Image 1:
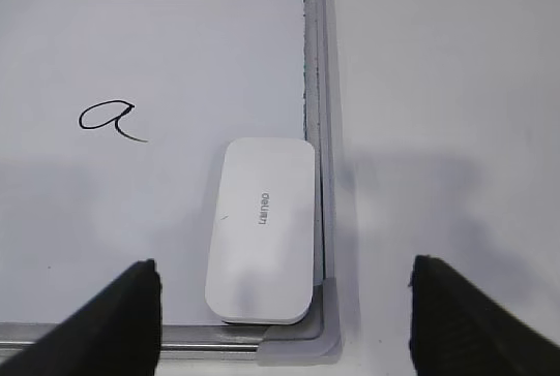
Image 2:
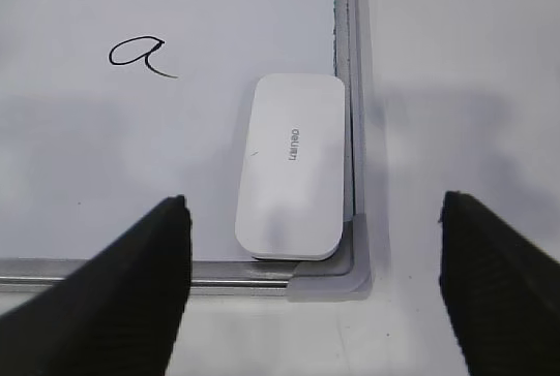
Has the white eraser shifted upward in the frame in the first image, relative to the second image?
no
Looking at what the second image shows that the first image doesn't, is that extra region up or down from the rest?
down
